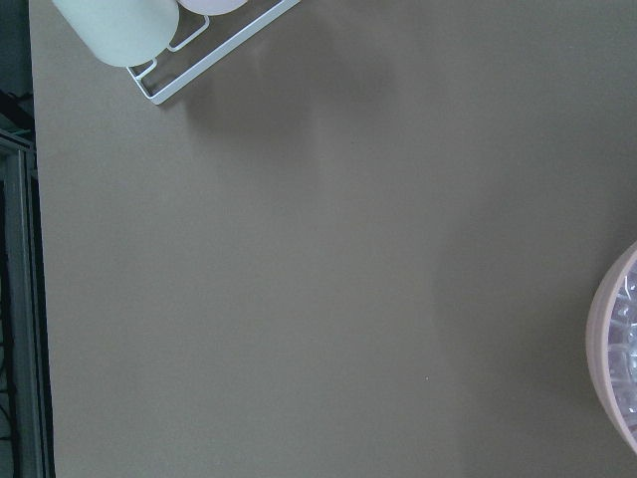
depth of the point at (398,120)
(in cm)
40.2 centimeters

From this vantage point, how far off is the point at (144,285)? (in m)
0.416 meters

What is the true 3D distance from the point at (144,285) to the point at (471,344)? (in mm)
286 millimeters

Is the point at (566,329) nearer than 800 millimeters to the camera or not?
yes

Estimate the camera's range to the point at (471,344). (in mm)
375 millimeters

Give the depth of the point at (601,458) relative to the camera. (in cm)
35.3 centimeters

